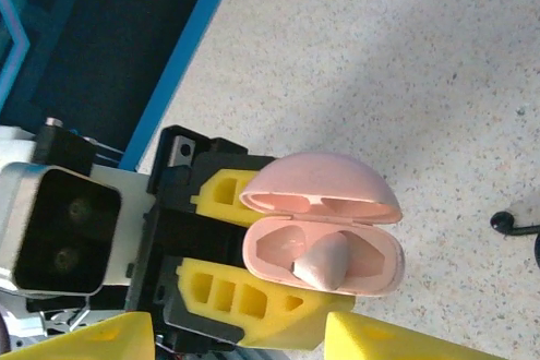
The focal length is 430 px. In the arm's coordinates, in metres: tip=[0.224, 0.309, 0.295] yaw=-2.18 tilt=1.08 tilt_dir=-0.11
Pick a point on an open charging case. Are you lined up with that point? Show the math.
Open charging case: pixel (318, 193)
Where the gripper would land if lowered straight down: (521, 354)
Error right in the image ≈ 0.008 m (as if seen from straight overhead; perspective puts the point's pixel left of the landing spot)
Error up in the image ≈ 0.038 m
Image right, in the arm's axes = (cos(yaw), sin(yaw)) = (cos(-2.18), sin(-2.18)) = (-0.572, -0.820)
Image up, in the arm's axes = (-sin(yaw), cos(yaw)) = (0.820, -0.572)
Move = error right × image right + error up × image up = 0.008 × (-0.572, -0.820) + 0.038 × (0.820, -0.572) = (0.027, -0.028) m
Goal = tip + move = (0.224, 0.309) + (0.027, -0.028) = (0.251, 0.281) m
Length of the move = √(0.027² + (-0.028)²) = 0.039 m
Lined up (within 0.02 m)? 0.039 ≥ 0.02, so no
